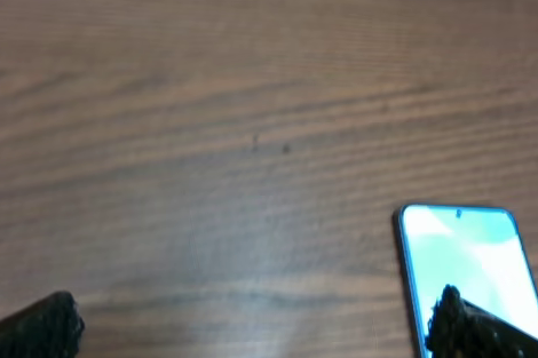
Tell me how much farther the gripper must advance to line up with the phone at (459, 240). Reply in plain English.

100 mm ahead.

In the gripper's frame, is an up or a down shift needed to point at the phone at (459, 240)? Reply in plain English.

It's down in the gripper's frame.

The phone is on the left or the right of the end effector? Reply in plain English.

The answer is right.

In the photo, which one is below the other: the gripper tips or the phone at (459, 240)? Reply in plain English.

In the photo, the gripper tips are below the phone at (459, 240).

